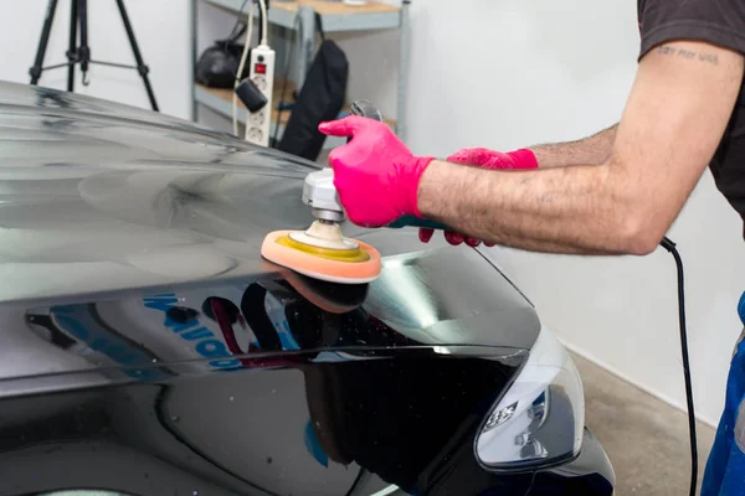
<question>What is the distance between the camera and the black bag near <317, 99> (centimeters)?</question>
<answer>329 cm.</answer>
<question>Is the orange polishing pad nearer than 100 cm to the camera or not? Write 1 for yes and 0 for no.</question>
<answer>0</answer>
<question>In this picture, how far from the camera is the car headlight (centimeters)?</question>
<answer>158 cm.</answer>
